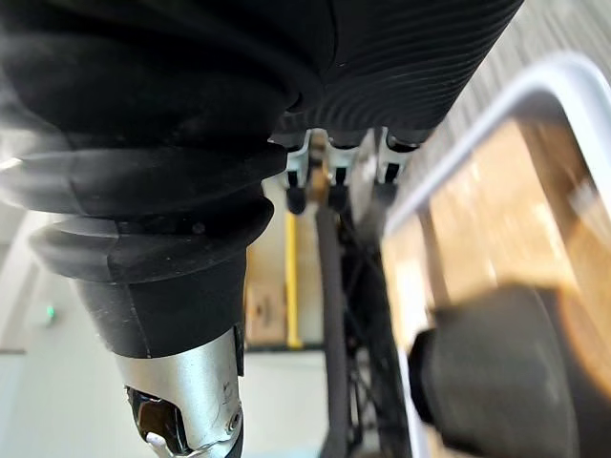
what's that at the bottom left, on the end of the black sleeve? a silvery metal fitting
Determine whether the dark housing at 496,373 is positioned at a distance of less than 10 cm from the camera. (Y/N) N
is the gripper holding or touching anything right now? nothing that i can clearly see
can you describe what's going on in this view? a black ribbed sleeve with a silvery metal end fills much of the left side, close to the camera. on the right there's a blurry pale-rimmed container with tan stuff and a dark rounded object in or near it. the background is out of focus, with pale surfaces and a yellow strip near the middle.
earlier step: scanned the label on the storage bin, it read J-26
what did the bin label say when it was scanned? J-26
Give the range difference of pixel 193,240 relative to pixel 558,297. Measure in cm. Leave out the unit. -9.5
